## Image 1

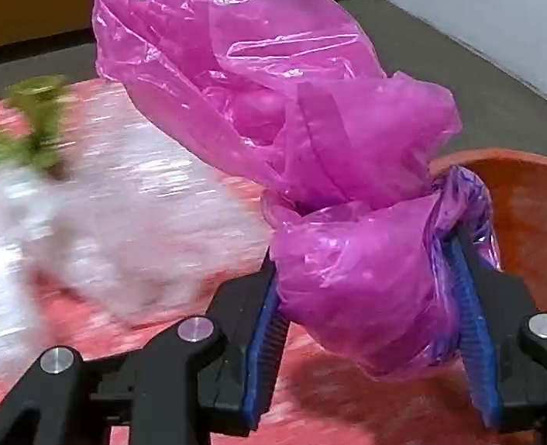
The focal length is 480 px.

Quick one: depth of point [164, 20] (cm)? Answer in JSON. {"result_cm": 10.9}
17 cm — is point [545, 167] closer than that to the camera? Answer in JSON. {"result": false}
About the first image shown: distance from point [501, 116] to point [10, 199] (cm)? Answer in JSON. {"result_cm": 137.2}
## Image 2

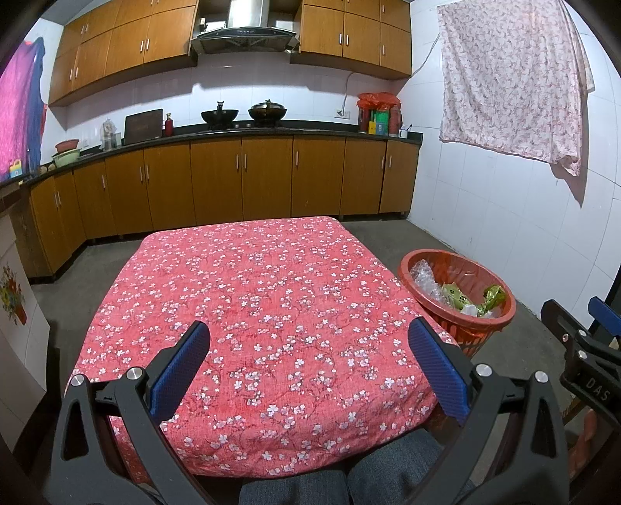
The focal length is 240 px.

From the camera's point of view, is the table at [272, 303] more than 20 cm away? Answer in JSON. {"result": true}
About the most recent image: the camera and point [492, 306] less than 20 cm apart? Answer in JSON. {"result": false}
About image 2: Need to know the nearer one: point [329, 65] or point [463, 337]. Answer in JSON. {"result": "point [463, 337]"}
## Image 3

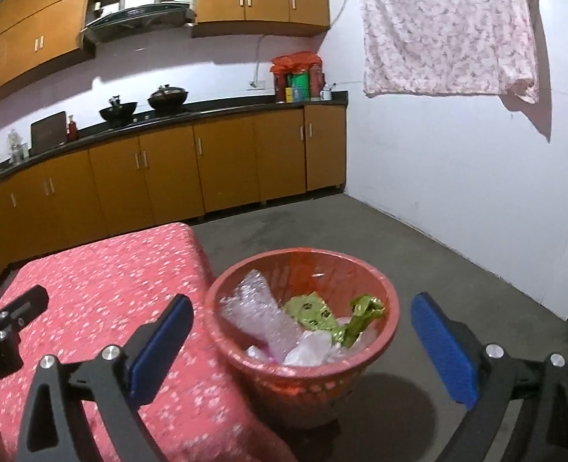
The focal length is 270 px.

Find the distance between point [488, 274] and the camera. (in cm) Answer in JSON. {"result_cm": 104.0}
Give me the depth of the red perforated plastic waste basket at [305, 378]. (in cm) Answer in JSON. {"result_cm": 24.4}
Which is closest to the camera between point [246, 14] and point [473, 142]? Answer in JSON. {"result": "point [473, 142]"}
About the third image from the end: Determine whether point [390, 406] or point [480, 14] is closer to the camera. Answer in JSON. {"result": "point [390, 406]"}
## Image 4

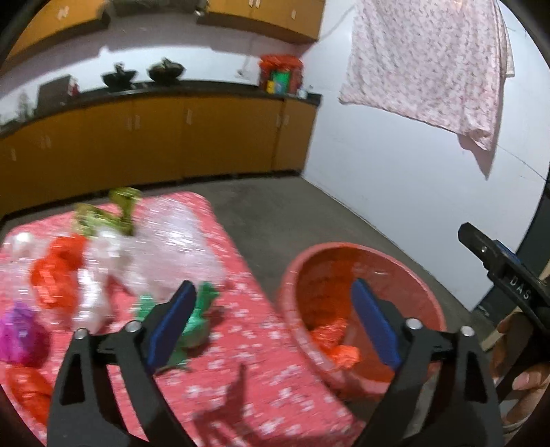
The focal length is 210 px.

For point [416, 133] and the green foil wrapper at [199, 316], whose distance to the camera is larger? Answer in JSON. {"result": "point [416, 133]"}
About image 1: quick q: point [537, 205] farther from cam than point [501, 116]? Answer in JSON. {"result": false}
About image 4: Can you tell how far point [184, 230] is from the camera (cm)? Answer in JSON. {"result_cm": 28.1}
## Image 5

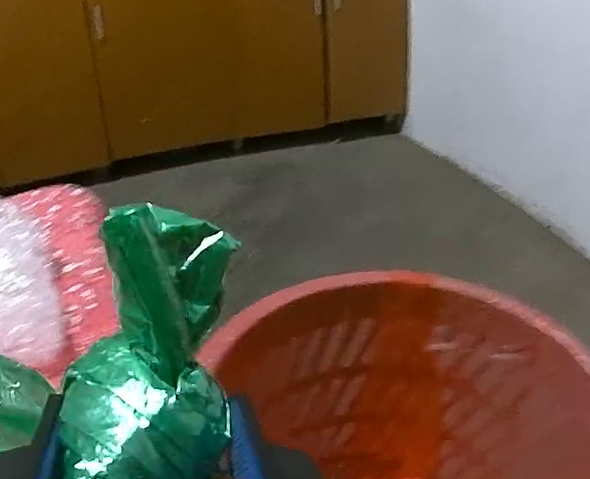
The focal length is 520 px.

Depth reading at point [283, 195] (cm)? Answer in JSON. {"result_cm": 159.5}
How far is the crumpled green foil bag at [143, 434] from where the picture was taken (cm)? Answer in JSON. {"result_cm": 9.4}
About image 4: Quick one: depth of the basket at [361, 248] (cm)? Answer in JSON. {"result_cm": 38.7}
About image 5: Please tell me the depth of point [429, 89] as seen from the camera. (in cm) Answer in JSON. {"result_cm": 186.1}
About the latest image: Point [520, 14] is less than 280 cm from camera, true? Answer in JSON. {"result": true}
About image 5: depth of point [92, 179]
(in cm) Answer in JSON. {"result_cm": 166.7}
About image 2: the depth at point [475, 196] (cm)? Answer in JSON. {"result_cm": 138.1}
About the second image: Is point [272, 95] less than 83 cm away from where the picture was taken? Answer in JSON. {"result": false}
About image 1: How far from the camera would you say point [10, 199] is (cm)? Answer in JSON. {"result_cm": 25.3}
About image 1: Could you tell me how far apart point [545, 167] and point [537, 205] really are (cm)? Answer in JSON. {"result_cm": 4.1}
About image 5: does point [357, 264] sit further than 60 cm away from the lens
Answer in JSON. {"result": true}
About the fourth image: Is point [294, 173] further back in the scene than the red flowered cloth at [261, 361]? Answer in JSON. {"result": true}
